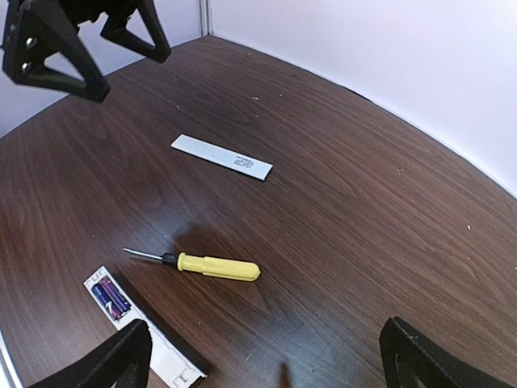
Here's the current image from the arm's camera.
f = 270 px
- How far must I translate sideways so my jaws align with the screwdriver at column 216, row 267? Use centimeters.
= left by 4.7
- Robot self-check: advance 6.8 centimetres in gripper direction; still short of the screwdriver? (Y/N)
= Y
